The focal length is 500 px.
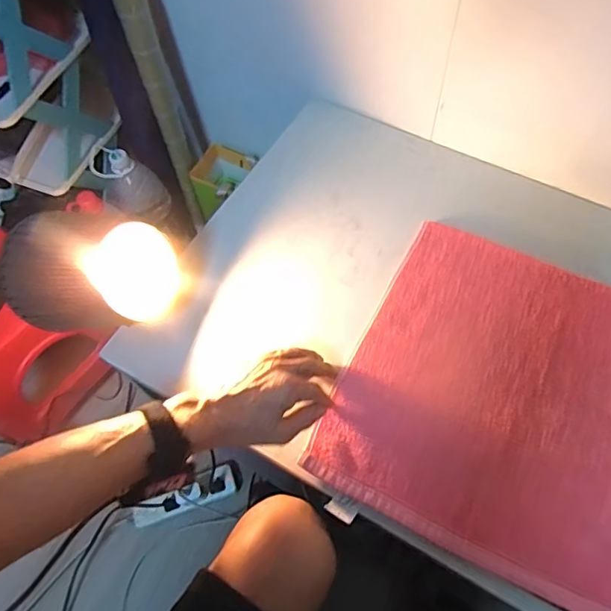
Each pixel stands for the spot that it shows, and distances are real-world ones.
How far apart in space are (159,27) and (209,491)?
76.0cm

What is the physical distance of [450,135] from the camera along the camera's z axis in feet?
2.276

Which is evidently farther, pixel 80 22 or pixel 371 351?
pixel 80 22

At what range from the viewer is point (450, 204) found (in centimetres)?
65.6

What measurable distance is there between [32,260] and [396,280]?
0.415m

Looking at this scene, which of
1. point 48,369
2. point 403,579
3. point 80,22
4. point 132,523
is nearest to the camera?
point 403,579

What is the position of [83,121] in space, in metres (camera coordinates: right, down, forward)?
(-0.368, -0.305, 0.855)

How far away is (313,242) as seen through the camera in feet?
2.125

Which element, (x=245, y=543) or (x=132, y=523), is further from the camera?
(x=132, y=523)

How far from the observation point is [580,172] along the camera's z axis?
63.1cm

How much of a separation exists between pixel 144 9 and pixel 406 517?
0.771 meters

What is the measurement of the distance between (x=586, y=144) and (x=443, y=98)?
0.617 ft

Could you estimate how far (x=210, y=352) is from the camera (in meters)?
0.589

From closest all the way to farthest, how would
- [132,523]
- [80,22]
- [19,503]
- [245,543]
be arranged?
[19,503] → [245,543] → [80,22] → [132,523]

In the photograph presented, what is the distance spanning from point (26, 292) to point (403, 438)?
438mm

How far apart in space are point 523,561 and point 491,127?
0.515m

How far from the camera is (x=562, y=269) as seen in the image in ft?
1.970

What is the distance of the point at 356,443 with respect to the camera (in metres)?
0.521

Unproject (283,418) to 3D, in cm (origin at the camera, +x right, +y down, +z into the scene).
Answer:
(-2.0, 10.8, 48.2)

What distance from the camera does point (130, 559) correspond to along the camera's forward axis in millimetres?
871

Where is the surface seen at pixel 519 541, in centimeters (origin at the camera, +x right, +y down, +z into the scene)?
(20.3, 22.4, 46.7)

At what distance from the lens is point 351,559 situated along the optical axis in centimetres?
71.1

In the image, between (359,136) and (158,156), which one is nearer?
(359,136)
